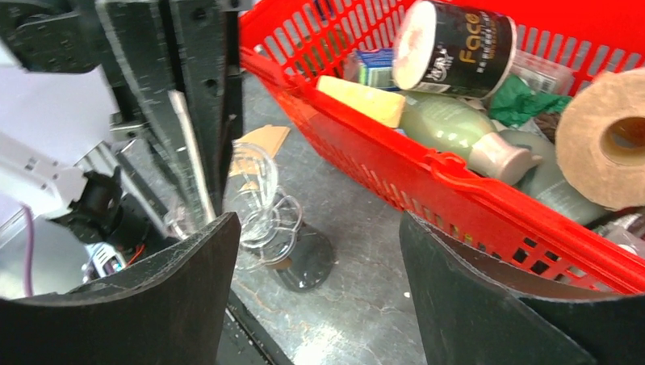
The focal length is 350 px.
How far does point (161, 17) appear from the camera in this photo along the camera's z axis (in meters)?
0.153

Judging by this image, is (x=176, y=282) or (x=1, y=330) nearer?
(x=1, y=330)

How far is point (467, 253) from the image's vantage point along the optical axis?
97mm

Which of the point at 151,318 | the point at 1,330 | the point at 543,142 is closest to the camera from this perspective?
the point at 1,330

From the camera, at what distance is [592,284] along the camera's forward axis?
21.5 centimetres

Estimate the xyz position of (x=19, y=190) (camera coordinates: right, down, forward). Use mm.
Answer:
(-359, 9, 409)

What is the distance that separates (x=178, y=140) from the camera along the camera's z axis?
0.169 m

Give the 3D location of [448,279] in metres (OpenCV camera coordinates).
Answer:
(0.033, 0.026, 0.092)

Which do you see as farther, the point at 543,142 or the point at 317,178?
the point at 317,178

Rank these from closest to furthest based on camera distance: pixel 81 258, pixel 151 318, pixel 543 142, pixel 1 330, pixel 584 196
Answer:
pixel 1 330 < pixel 151 318 < pixel 584 196 < pixel 543 142 < pixel 81 258

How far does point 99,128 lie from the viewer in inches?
30.05

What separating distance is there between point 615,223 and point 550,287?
0.308 meters

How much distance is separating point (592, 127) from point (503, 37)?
0.464 ft

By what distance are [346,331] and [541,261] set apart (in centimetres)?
24.1

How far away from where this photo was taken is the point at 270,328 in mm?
445

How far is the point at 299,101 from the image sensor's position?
1.130 ft

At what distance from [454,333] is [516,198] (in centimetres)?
13.0

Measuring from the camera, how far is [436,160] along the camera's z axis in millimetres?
211

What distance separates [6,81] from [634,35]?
3.026 ft

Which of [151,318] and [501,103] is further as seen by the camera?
[501,103]

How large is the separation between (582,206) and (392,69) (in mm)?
253

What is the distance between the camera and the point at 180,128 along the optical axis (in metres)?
0.169

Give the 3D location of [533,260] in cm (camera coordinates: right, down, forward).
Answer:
(15.6, 5.8, 25.6)
